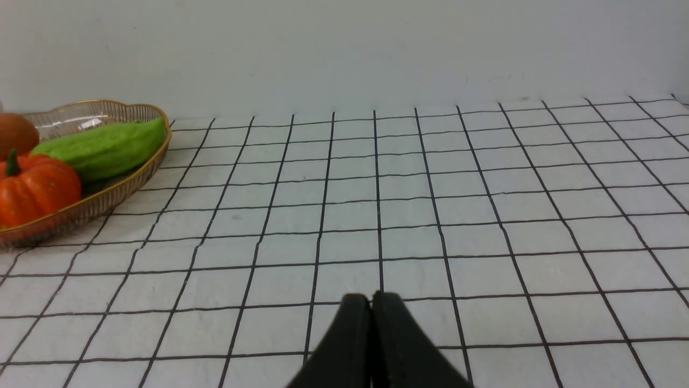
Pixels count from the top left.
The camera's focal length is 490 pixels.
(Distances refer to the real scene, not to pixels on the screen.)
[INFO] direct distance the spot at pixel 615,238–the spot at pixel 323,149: 28.5 centimeters
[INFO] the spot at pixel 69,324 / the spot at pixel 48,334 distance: 1.3 centimeters
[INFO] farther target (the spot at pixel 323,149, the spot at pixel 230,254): The spot at pixel 323,149
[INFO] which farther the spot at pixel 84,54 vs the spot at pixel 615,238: The spot at pixel 84,54
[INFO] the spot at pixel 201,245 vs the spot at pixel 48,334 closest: The spot at pixel 48,334
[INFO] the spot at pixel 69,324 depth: 33.7 centimeters
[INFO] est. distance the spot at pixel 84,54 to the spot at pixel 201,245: 32.1 centimeters
